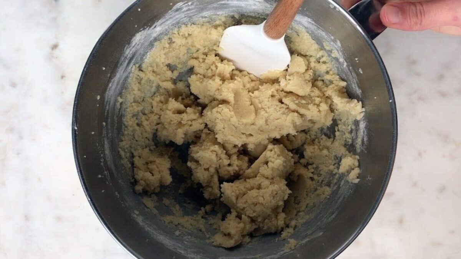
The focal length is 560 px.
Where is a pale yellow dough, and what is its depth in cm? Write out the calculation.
Position in the image: (237, 131)
Endpoints: (121, 96), (359, 169)
Size in the image = √((359 - 121)² + (169 - 96)²) = 249 px
Real size ≈ 17.5 cm
Depth = focal length × real size / size in the image = 560 × 17.5 / 249 = 39.4 cm
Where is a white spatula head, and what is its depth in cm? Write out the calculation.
Position in the image: (254, 49)
Endpoints: (221, 39), (289, 61)
Size in the image = √((289 - 221)² + (61 - 39)²) = 71 px
Real size ≈ 4.8 cm
Depth = focal length × real size / size in the image = 560 × 4.8 / 71 = 37.9 cm
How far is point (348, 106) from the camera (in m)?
0.38
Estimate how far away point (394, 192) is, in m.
0.42
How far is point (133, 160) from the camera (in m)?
0.40
